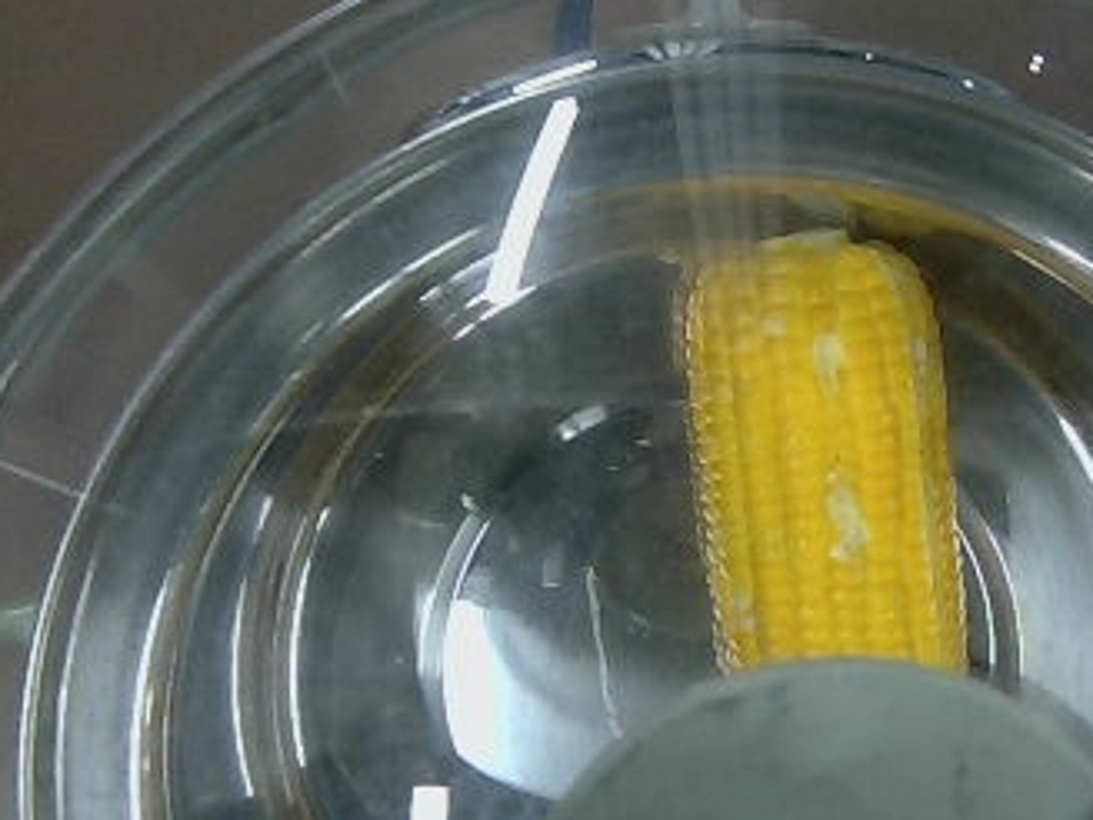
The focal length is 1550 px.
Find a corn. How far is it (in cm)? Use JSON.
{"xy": [811, 335], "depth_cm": 28.0}
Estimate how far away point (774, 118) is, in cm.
20.5
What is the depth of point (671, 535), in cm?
26.8
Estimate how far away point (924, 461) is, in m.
0.284
